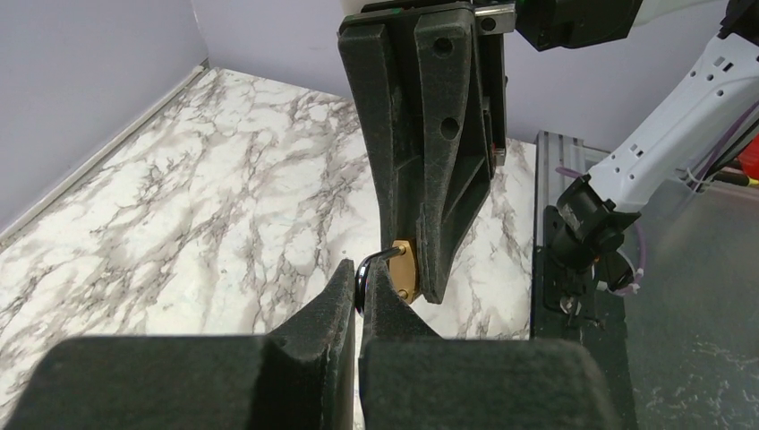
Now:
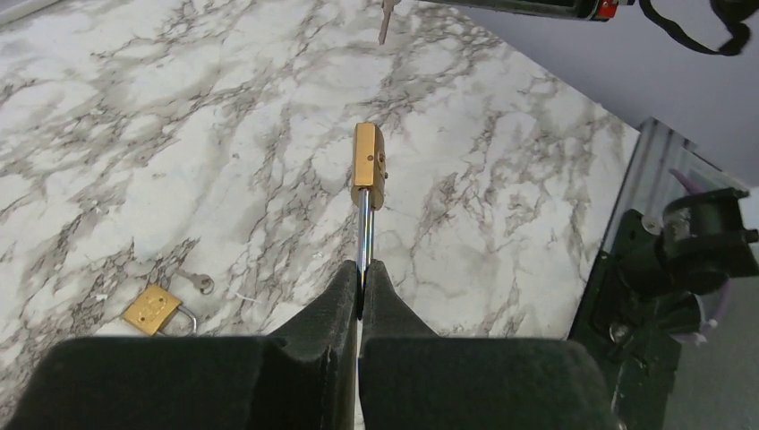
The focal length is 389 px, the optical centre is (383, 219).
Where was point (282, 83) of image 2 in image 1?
[244, 204]
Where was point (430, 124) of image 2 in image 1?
[368, 196]
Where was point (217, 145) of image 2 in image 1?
[207, 268]
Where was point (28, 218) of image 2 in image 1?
hidden
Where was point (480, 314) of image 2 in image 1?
[454, 328]
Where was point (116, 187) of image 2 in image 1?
[137, 327]
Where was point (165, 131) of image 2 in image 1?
[163, 271]
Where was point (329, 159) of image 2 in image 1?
[298, 249]
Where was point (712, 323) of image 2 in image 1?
[640, 271]
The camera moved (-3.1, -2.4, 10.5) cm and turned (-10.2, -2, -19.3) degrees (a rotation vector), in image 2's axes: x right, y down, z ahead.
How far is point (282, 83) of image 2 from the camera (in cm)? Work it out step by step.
Match in image 1: (244, 204)
Lens distortion: small
With the camera's turn undone = (244, 204) rotated by (10.2, 2, 19.3) degrees = (279, 91)
Shift in y = 91 - 83 = 8 px, too small to triangulate
Estimated depth ≈ 48.7 cm
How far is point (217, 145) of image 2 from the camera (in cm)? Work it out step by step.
Match in image 1: (207, 268)
Lens distortion: small
With the camera's turn undone = (207, 268) rotated by (10.2, 2, 19.3) degrees = (227, 141)
Shift in x = 227 - 217 = 10 px
Pixels from centre = 227 - 383 = -156 px
Depth = (focal length * move right - pixels from centre * move ahead) / shift = (389 * (-3.1) - (-156) * 10.5) / 10 = (-1205.9 - (-1638)) / 10 = 432.1 / 10 = 43.2 cm
